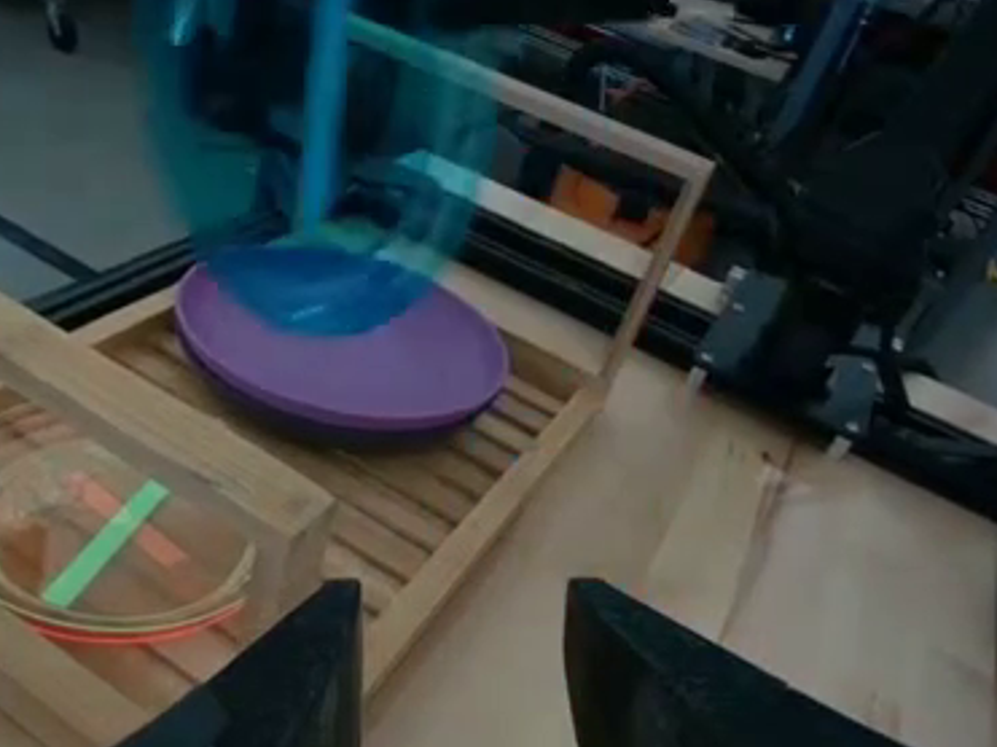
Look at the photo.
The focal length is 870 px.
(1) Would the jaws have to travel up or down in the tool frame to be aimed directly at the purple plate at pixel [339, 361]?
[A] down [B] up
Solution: A
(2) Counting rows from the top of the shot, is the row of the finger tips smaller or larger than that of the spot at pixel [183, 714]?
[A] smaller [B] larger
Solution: A
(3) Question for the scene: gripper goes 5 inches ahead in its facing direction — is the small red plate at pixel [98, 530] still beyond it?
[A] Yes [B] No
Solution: A
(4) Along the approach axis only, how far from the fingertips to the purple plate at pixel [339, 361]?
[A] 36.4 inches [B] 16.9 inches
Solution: B
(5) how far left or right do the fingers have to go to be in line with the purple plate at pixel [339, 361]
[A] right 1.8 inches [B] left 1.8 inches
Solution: B
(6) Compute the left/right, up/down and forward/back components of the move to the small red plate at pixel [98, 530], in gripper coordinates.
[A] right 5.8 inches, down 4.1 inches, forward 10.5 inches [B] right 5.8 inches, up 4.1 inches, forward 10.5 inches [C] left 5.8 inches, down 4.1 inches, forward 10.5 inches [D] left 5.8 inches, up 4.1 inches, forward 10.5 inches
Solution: C
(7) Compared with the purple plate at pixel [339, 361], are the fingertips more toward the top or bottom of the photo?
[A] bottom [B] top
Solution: A
